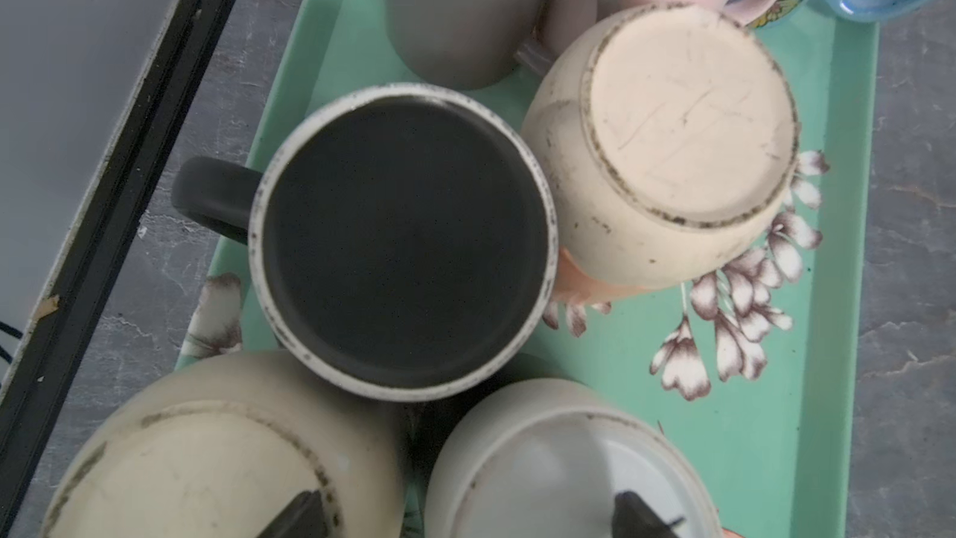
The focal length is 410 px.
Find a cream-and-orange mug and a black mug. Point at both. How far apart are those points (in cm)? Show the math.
Cream-and-orange mug: pixel (690, 116), depth ≈ 12.1 cm
Black mug: pixel (401, 236), depth ≈ 10.6 cm
Difference across the image ≈ 9.1 cm
Depth difference = 12.1 - 10.6 = 1.5 cm
Total distance = √(difference across the image² + depth difference²) = √(9.1² + 1.5²) = 9.2 cm
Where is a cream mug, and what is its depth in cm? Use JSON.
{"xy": [188, 512], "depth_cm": 8.9}
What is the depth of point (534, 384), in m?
0.112
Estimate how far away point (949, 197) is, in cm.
24.1
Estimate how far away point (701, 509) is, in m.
0.096
